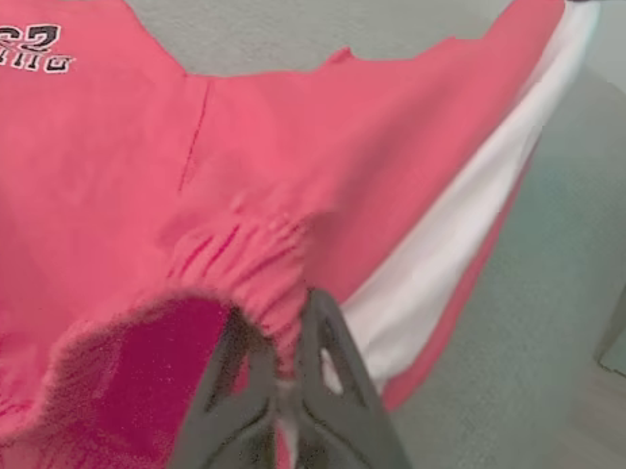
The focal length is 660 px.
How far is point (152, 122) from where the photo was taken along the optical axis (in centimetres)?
28.3

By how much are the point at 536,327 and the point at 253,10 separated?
11.61 inches

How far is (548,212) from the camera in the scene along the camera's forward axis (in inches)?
15.16

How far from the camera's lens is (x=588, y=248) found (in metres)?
0.382

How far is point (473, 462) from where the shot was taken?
24.7 cm

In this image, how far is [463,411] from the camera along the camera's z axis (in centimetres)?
26.0

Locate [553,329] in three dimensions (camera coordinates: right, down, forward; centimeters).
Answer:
(11.5, 4.5, 32.0)

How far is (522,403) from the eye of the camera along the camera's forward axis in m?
0.280

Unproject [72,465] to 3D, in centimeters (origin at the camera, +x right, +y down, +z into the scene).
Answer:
(-5.5, 5.3, 14.7)

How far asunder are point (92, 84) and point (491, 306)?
0.676 feet

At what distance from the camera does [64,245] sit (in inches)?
8.34

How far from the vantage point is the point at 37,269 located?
0.637ft

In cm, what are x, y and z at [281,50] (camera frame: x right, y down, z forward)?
(-2.0, -11.6, 42.0)

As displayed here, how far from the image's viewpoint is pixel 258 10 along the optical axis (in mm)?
473
